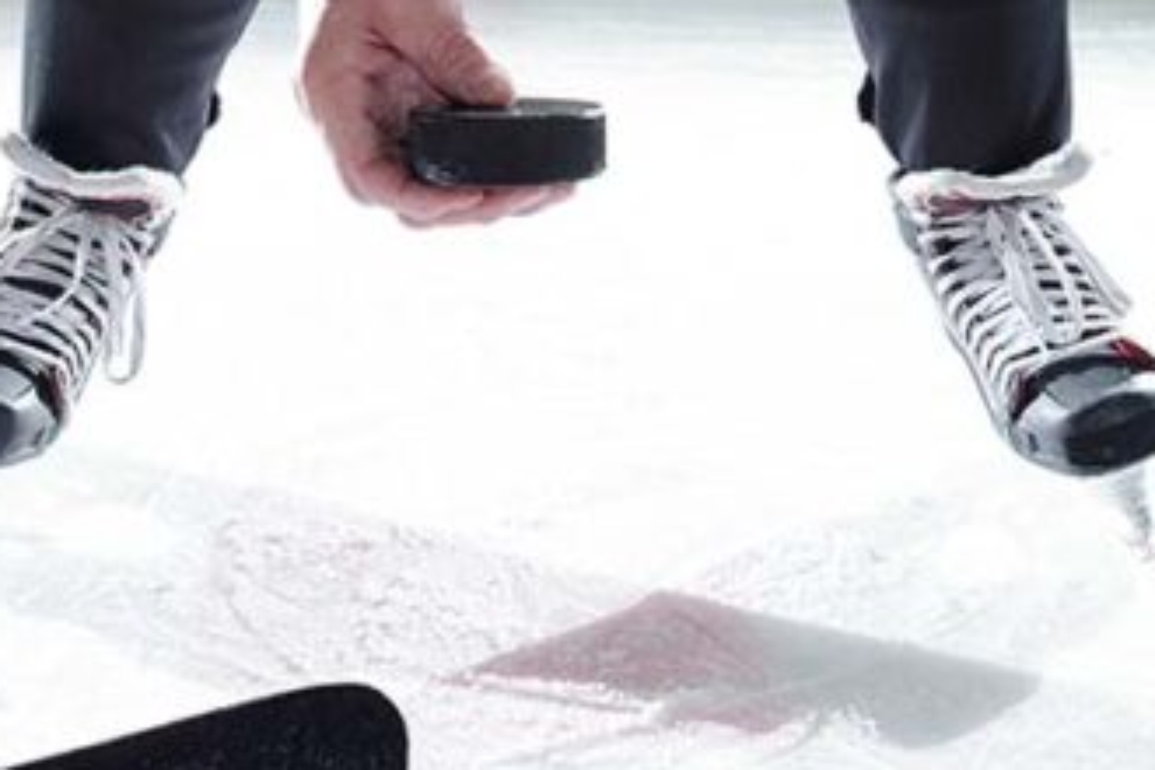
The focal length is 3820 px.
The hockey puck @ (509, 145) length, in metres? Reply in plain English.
0.07 m end to end.
